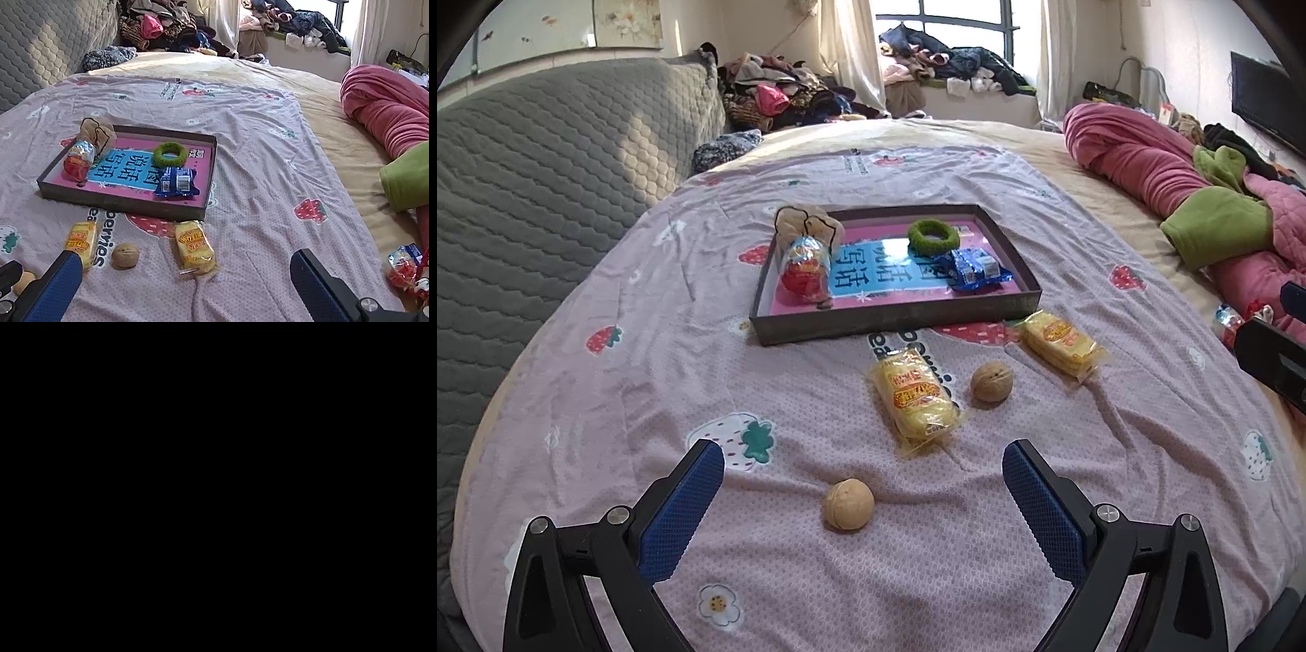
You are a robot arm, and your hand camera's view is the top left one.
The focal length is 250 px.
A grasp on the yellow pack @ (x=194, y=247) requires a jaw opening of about forty-one millimetres.
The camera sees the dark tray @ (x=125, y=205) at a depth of three hundred eighty-four millimetres.
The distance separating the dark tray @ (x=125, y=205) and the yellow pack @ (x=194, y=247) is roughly one hundred forty millimetres.
